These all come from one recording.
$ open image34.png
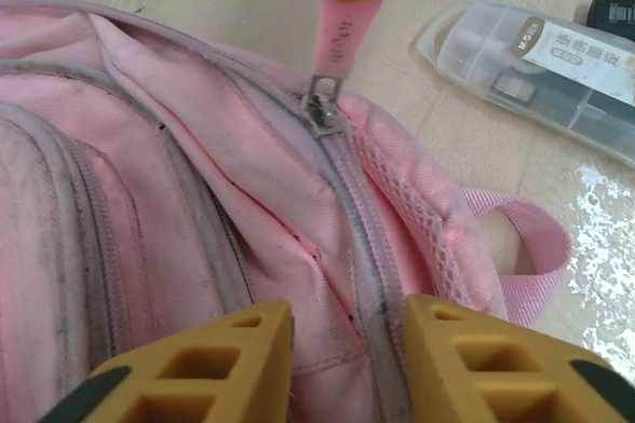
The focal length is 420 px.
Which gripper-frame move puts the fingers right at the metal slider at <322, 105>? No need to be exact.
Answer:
left: 6 mm, up: 35 mm and forward: 43 mm
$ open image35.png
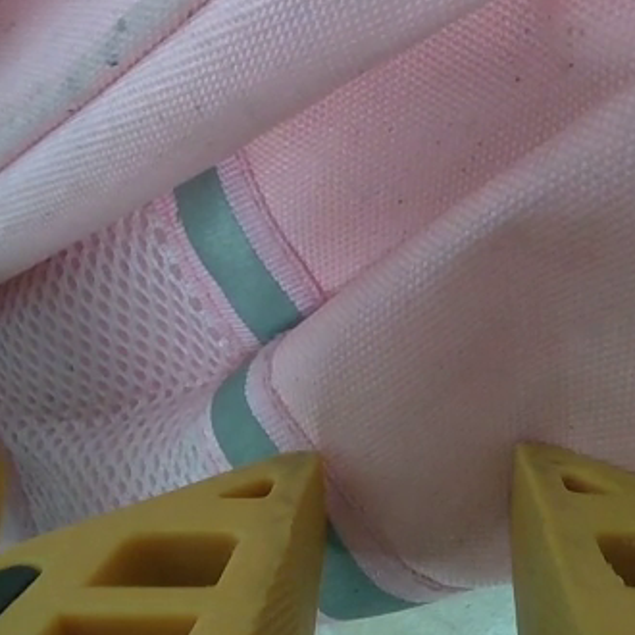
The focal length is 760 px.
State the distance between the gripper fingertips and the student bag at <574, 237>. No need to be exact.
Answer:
38 mm
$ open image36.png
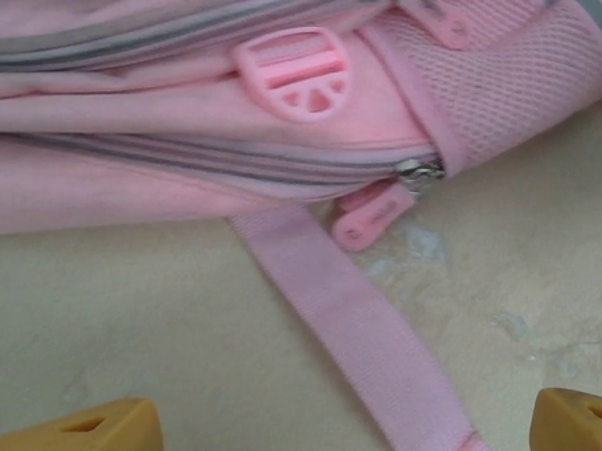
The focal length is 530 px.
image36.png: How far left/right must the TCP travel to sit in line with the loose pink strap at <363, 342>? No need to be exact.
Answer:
right: 7 mm
